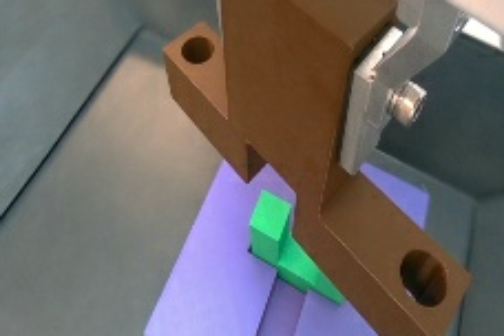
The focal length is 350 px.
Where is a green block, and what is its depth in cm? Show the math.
Pixel: (270, 222)
Opposite edges: (257, 254), (281, 200)
Size in pixels = sqrt((281 - 257)^2 + (254 - 200)^2) = 59 px
Actual size: about 5.5 cm
Distance from the camera = focal length * actual size / size in pixels = 350 * 5.5 / 59 = 32.6 cm
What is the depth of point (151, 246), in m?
0.415
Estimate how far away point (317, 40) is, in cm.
10.7
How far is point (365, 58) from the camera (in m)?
0.108
